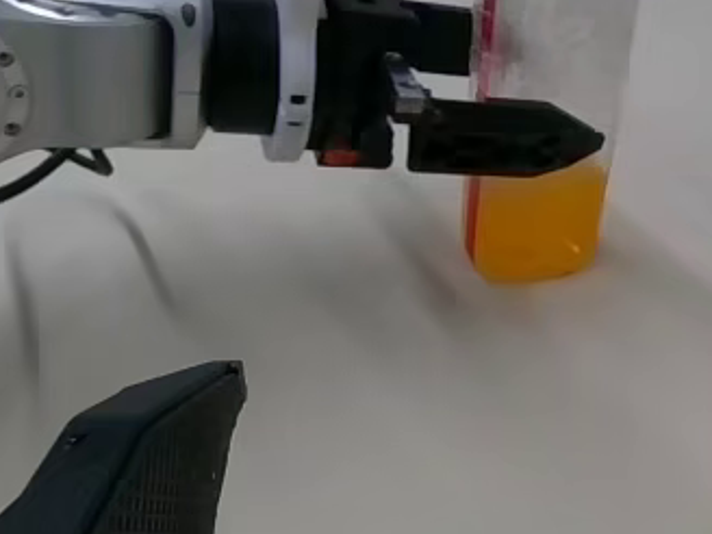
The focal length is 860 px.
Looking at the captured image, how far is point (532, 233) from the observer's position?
1.156ft

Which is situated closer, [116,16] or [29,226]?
[116,16]

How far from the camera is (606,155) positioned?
0.335 metres

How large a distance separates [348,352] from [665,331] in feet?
0.425

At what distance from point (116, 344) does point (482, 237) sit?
0.497 ft

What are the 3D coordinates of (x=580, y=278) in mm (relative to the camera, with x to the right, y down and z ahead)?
(99, 5, 367)

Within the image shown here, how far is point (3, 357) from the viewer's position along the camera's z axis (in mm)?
335

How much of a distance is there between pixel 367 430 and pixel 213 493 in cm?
21.0

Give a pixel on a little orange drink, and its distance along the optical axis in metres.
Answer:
(535, 224), 0.350 metres

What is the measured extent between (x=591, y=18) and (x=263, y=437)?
0.187 meters

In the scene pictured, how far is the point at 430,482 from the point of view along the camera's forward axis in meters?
0.279

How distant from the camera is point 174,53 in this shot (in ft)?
0.931

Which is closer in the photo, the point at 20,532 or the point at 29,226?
the point at 20,532

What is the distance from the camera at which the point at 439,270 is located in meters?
0.372

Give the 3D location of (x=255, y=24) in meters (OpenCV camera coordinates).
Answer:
(-0.032, -0.079, 0.289)

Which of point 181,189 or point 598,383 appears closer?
point 598,383

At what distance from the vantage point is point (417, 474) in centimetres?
28.2

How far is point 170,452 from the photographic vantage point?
81mm
